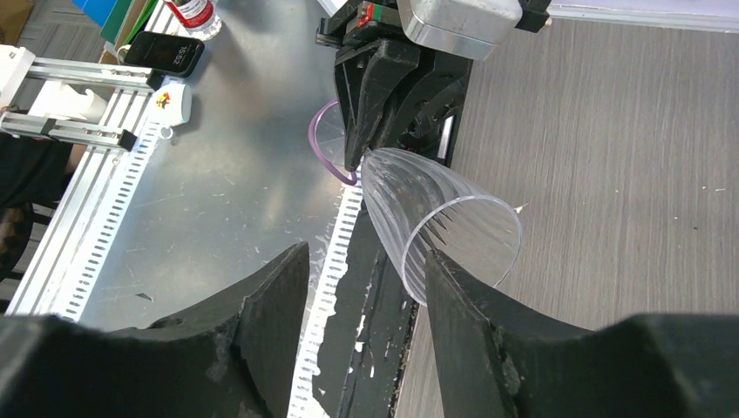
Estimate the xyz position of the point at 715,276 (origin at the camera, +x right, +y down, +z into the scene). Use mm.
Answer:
(408, 78, 442)

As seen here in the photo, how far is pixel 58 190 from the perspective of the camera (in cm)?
84.7

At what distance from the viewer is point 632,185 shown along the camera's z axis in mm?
488

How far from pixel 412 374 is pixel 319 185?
0.284 metres

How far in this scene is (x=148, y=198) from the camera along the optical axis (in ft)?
1.922

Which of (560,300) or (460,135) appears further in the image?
(460,135)

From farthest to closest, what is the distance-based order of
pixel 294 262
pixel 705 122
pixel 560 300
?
pixel 705 122
pixel 560 300
pixel 294 262

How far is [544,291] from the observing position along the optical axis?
1.527 ft

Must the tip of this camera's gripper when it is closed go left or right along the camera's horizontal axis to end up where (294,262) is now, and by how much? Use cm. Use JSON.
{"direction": "left", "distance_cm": 2.2}

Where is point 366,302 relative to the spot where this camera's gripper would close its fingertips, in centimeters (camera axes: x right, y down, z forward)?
(-0.4, 10.3, 34.1)

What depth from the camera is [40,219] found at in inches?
33.84

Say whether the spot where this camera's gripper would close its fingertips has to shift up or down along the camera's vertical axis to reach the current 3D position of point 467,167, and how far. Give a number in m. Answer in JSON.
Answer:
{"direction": "up", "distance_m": 0.077}

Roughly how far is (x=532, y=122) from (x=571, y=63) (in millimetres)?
116

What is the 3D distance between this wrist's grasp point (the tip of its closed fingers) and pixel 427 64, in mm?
115

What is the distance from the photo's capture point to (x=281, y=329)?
10.2cm

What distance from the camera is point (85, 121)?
2.119ft

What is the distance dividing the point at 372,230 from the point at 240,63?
1.242ft

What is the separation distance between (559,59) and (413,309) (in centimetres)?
42.5

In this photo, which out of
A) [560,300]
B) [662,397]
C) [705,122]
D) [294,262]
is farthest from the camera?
[705,122]

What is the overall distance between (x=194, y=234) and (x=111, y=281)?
0.141 metres

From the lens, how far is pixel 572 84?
0.543 metres

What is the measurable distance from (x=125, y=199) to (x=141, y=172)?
49 mm

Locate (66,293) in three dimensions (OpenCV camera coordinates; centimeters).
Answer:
(-45.7, 12.4, 55.8)

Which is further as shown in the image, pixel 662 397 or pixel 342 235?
pixel 342 235

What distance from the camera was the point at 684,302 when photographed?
43.9 cm

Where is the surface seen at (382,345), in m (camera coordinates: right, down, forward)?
(0.013, 0.170, 0.473)

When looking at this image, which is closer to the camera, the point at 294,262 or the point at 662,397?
the point at 662,397
